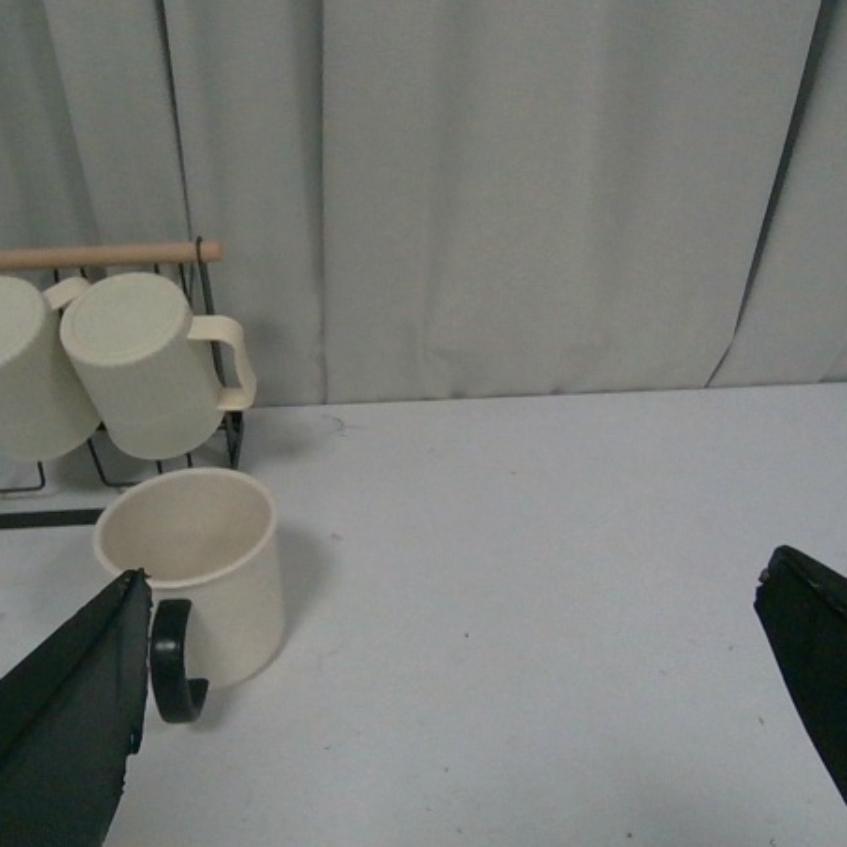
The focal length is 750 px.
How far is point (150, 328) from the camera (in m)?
0.429
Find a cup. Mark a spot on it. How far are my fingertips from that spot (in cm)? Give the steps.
Where the fingertips would meet: pixel (422, 574), depth ≈ 10.0 cm
Cup: pixel (132, 336), depth ≈ 42.6 cm
Forward = object depth - fingertip depth = 42.6 - 10.0 = 32.6 cm
Right of the fingertips ≈ -14.1 cm
Down from the fingertips ≈ -6.3 cm
Distance = √(forward² + right² + down²) = √(32.6² + (-14.1)² + (-6.3)²) = 36.1 cm
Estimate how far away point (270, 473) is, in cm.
56.8
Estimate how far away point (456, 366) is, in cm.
63.1
